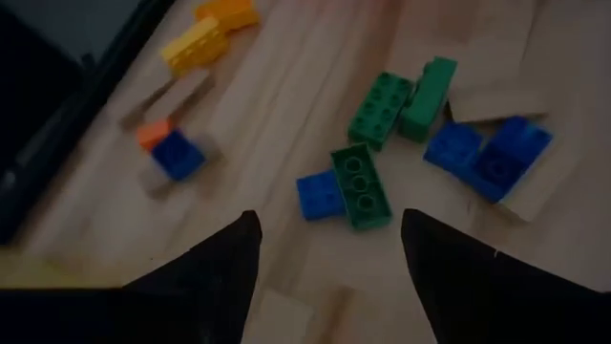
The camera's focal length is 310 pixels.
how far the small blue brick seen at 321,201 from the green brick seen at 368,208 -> 36 mm
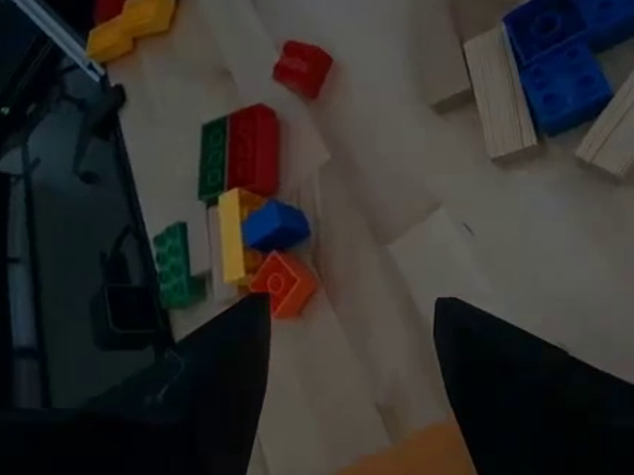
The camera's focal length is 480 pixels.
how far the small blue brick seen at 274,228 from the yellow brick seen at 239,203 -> 40 mm
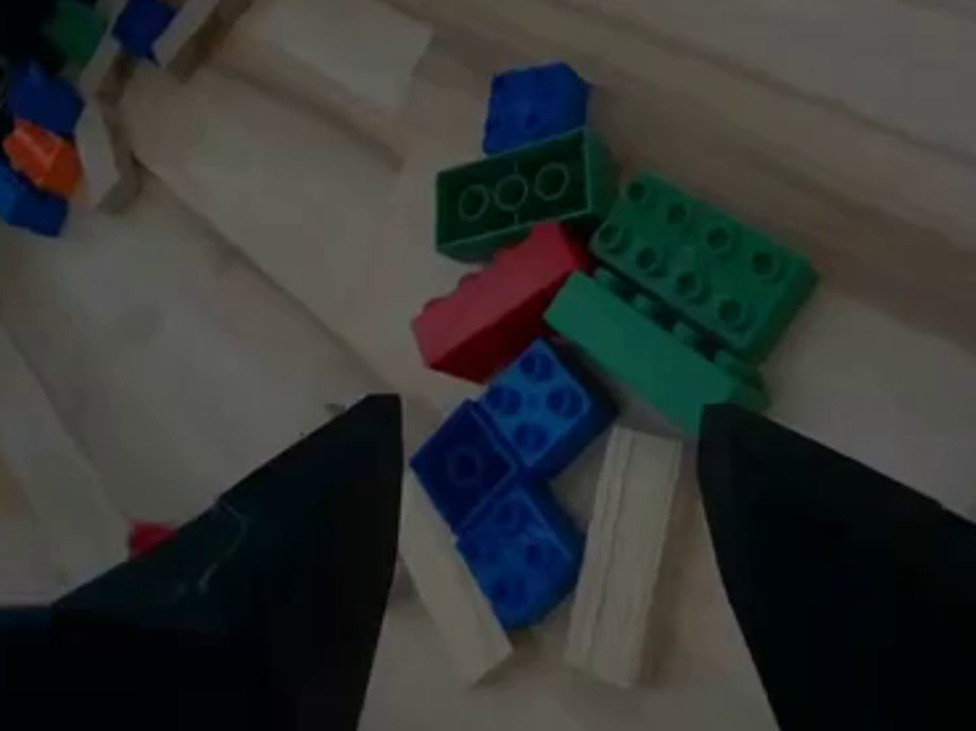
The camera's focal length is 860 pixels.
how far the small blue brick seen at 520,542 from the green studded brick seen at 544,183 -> 120 mm
